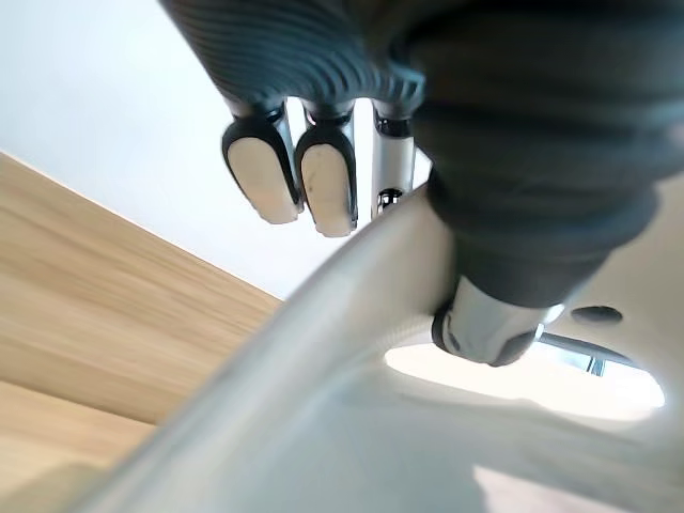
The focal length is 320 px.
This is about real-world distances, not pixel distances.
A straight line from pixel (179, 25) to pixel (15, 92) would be 0.13 m long.
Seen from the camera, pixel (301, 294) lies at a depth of 0.09 m.
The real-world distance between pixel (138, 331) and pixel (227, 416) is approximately 0.09 m.
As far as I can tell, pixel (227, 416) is 0.08 m from the camera.
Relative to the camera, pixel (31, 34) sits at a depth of 0.13 m.
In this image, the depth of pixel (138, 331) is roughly 0.15 m.
